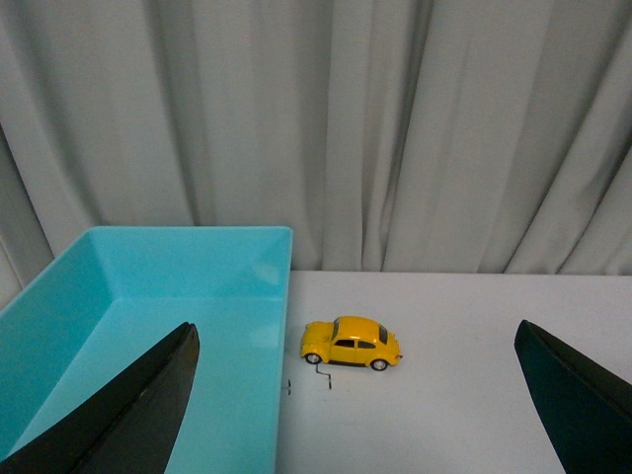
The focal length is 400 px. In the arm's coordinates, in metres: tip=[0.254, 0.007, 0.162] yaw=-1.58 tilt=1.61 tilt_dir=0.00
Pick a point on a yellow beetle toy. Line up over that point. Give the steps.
Yellow beetle toy: at (350, 343)
Spot straight below the gripper: below the picture
Offset right in the picture ≈ 0.029 m
Offset up in the picture ≈ 0.222 m
Picture right, in the arm's axes = (cos(yaw), sin(yaw)) = (cos(-1.58), sin(-1.58)) = (-0.009, -1.000)
Picture up, in the arm's axes = (-sin(yaw), cos(yaw)) = (1.000, -0.009)
Move = offset right × picture right + offset up × picture up = 0.029 × (-0.009, -1.000) + 0.222 × (1.000, -0.009) = (0.222, -0.031) m
Goal = tip + move = (0.254, 0.007) + (0.222, -0.031) = (0.476, -0.024) m
Length of the move = √(0.222² + (-0.031)²) = 0.224 m
Lined up already (within 0.02 m)? 0.224 ≥ 0.02, so no
